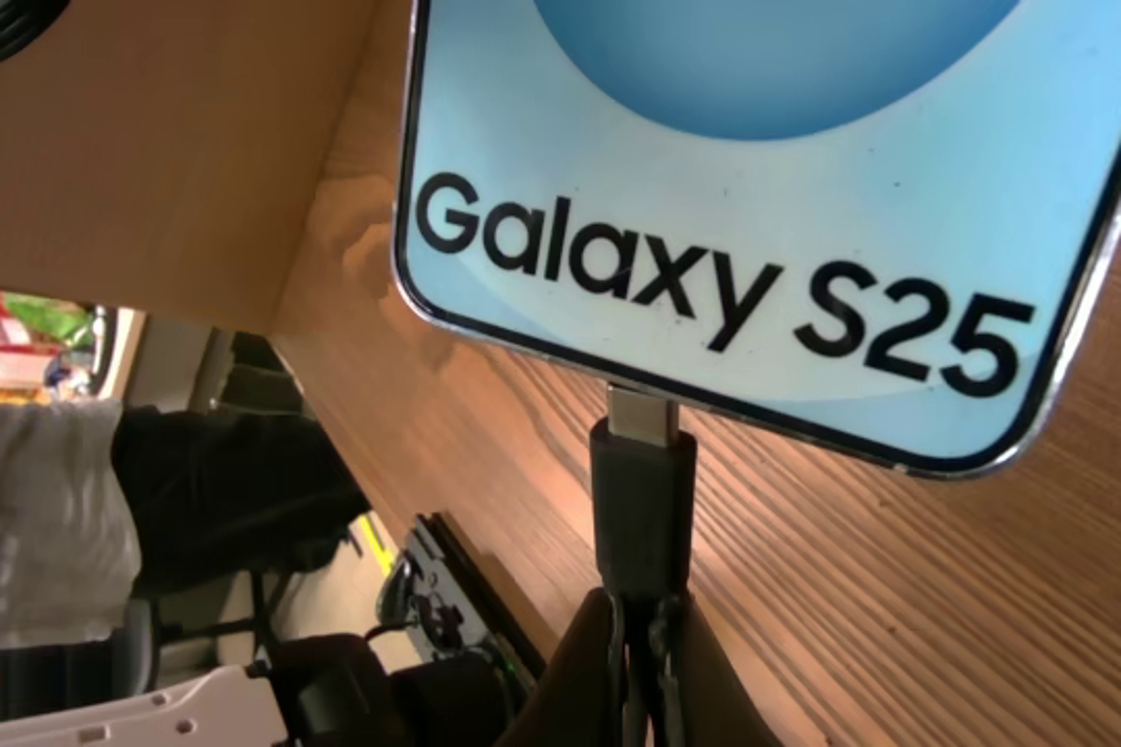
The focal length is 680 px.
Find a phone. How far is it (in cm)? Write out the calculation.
Location: (764, 204)
Opposite edges: (395, 238), (1117, 238)
Size in the image = 1117 - 395 = 722 px
Physical size: about 6.9 cm
Distance from the camera = focal length * physical size / size in the image = 680 * 6.9 / 722 = 6.5 cm
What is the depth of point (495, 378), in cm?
47.9
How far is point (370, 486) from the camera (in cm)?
57.7
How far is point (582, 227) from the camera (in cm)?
6.8
